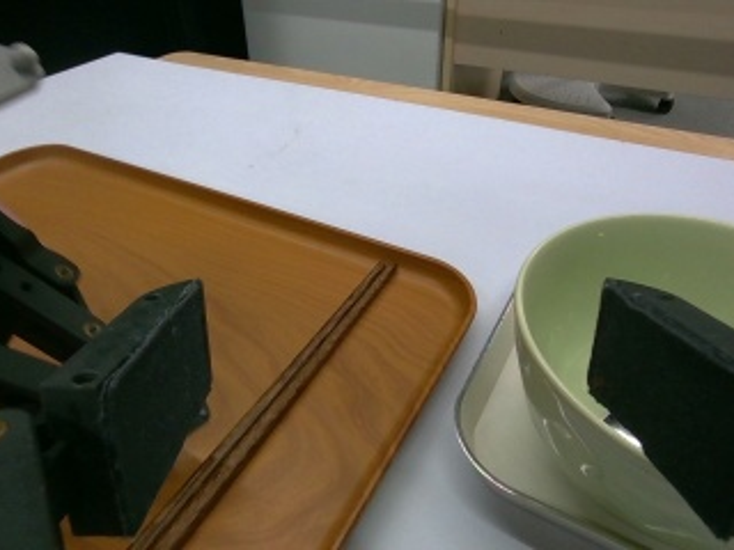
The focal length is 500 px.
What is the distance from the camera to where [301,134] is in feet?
1.383

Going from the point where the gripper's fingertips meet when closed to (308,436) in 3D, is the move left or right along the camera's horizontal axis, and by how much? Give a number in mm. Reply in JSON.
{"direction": "left", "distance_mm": 29}

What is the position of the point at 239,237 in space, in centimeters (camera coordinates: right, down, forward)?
(-7.8, -2.3, 30.2)

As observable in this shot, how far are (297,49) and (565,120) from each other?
1369 mm

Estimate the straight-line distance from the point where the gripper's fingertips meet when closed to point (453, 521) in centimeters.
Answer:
10.0

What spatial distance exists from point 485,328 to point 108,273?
0.208m

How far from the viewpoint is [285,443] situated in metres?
0.192

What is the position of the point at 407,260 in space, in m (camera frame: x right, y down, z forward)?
(0.021, -0.008, 0.270)

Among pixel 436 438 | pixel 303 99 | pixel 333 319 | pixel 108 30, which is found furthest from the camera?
pixel 108 30

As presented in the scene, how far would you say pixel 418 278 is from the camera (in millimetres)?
265

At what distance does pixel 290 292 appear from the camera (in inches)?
10.28

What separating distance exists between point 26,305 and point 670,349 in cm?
16.9

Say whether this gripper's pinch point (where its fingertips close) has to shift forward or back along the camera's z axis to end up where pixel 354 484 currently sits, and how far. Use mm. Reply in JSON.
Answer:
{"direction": "forward", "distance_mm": 67}

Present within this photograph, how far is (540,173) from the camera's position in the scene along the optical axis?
1.169ft

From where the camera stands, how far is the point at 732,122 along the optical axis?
1797 millimetres

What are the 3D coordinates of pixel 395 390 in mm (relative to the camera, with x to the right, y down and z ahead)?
(12, 49, 211)

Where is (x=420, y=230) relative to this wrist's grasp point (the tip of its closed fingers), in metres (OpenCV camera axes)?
(0.026, -0.034, 0.195)

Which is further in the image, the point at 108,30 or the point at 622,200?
the point at 108,30

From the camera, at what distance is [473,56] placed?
4.621ft

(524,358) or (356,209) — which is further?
(356,209)

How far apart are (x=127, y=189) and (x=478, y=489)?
308mm

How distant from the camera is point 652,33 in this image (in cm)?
116.6

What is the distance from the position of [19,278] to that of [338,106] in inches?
14.23

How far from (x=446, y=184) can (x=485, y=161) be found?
47mm

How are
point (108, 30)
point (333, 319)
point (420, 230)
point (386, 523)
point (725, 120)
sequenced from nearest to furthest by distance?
point (386, 523)
point (333, 319)
point (420, 230)
point (108, 30)
point (725, 120)

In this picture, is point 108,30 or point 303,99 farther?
point 108,30

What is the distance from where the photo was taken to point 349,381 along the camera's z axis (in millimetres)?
215
